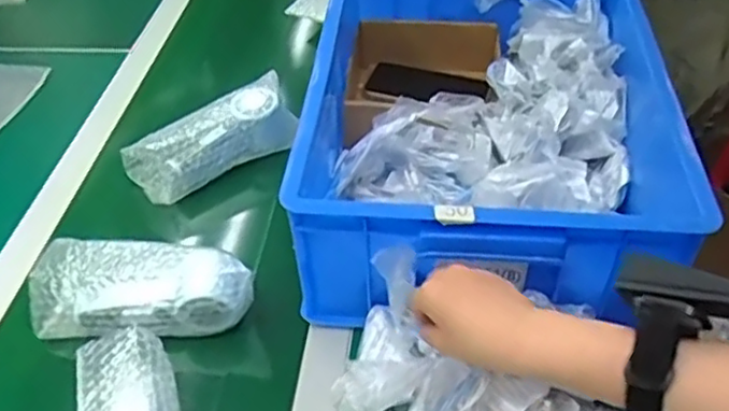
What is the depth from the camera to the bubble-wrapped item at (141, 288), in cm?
68.0
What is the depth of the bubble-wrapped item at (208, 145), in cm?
84.9
